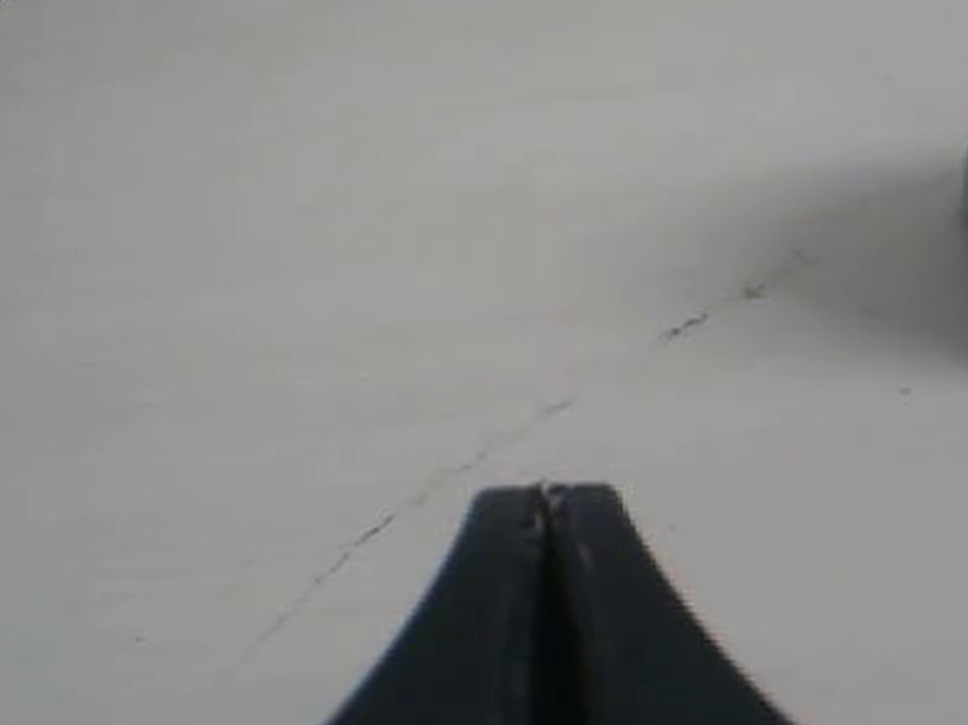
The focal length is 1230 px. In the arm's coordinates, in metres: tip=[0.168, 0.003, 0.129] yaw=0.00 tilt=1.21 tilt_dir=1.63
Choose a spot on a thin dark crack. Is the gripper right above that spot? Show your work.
Thin dark crack: at (378, 528)
Where the gripper would land: below the image
Gap right in the image ~ -0.066 m
Gap up in the image ~ 0.130 m
Image right, in the arm's axes = (cos(yaw), sin(yaw)) = (cos(0.00), sin(0.00)) = (1.000, 0.000)
Image up, in the arm's axes = (-sin(yaw), cos(yaw)) = (0.000, 1.000)
Move = gap right * image right + gap up * image up = -0.066 * (1.000, 0.000) + 0.130 * (0.000, 1.000) = (-0.066, 0.130) m
Target = tip + move = (0.168, 0.003) + (-0.066, 0.130) = (0.102, 0.133) m
Distance to move = sqrt((-0.066)**2 + 0.130**2) = 0.146 m
Lined up (within 0.02 m)? 0.146 >= 0.02, so no
